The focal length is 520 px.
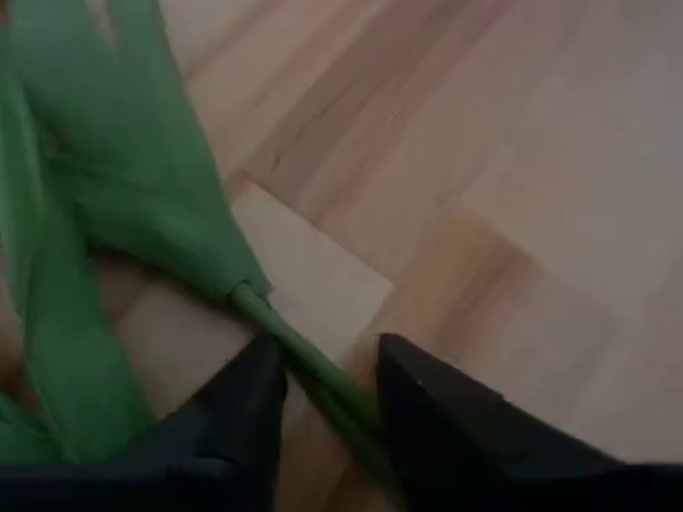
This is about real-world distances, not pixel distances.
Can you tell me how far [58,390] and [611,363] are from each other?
0.109 meters

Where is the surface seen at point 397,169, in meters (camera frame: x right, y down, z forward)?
(0.012, -0.019, 0.118)

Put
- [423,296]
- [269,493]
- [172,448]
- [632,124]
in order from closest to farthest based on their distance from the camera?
[172,448] < [269,493] < [423,296] < [632,124]

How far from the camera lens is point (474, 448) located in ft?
0.208

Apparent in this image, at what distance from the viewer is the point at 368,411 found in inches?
3.85

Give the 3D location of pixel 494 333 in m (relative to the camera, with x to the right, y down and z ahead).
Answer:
(0.031, 0.016, 0.110)

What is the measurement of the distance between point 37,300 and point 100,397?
0.023 m

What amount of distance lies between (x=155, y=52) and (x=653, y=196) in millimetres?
118

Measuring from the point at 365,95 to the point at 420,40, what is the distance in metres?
0.021

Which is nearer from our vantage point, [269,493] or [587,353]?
[269,493]

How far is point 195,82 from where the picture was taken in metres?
0.116

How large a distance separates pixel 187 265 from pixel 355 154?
45 mm

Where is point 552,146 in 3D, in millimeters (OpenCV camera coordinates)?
(48, -25, 126)

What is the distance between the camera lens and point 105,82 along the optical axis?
109mm

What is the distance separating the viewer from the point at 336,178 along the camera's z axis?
11.4 centimetres

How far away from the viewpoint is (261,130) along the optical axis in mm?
115

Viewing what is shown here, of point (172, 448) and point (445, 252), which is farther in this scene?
point (445, 252)

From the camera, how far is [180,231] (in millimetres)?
100

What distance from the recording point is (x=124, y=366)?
0.310 ft

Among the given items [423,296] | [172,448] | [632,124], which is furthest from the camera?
[632,124]

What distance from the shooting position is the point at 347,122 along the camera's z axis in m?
0.119

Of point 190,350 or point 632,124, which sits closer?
point 190,350
